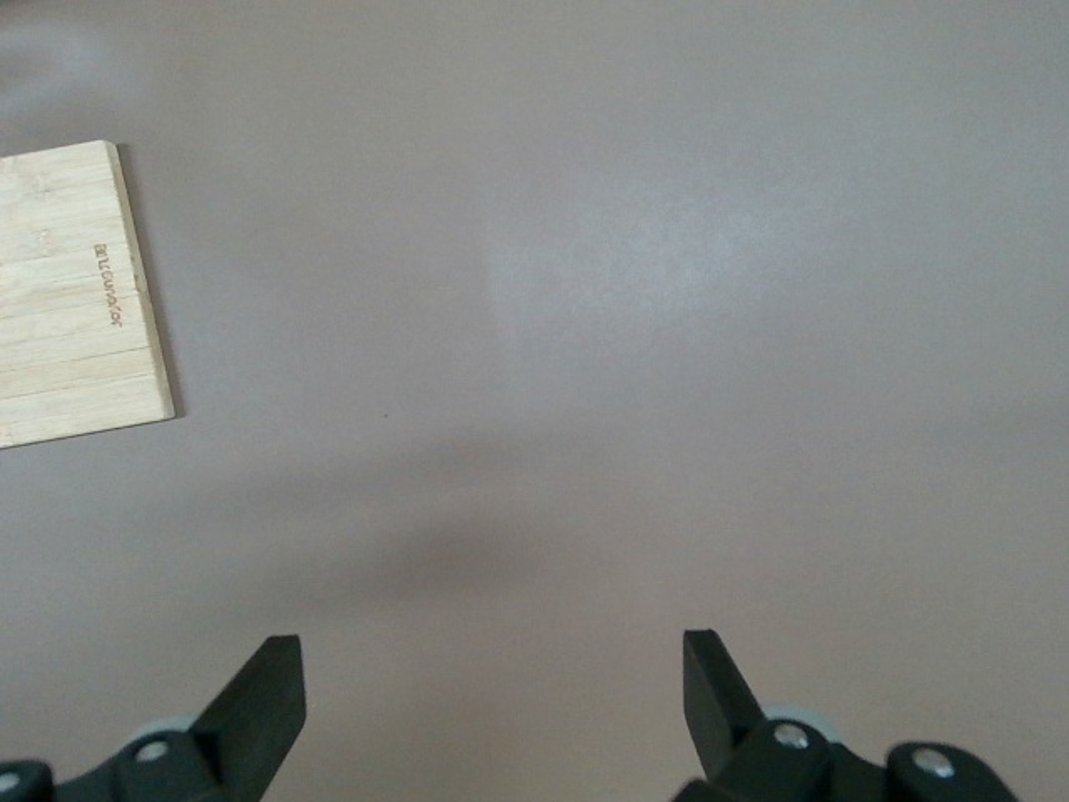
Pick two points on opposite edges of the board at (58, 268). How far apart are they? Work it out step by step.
True size ≈ 23.3 cm
Opposite edges: (38, 153), (88, 432)
Size in pixels = sqrt((88 - 38)^2 + (432 - 153)^2) = 283 px
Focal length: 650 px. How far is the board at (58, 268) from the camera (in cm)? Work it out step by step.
Depth = focal length * true size / size in pixels = 650 * 23.3 / 283 = 53.5 cm
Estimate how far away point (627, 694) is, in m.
0.581
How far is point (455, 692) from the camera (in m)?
0.584
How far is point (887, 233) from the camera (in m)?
0.538
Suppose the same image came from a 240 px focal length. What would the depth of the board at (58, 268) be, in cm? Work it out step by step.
Depth = focal length * true size / size in pixels = 240 * 23.3 / 283 = 19.8 cm
